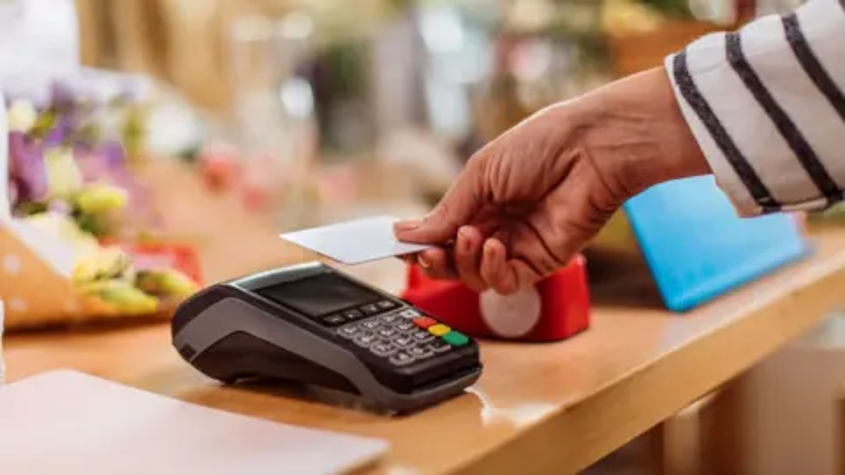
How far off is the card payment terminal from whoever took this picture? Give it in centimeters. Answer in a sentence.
The distance from the camera to the card payment terminal is 87.7 centimetres.
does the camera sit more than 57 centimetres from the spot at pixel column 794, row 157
yes
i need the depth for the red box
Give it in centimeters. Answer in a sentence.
The distance between the lens and the red box is 101.0 centimetres.
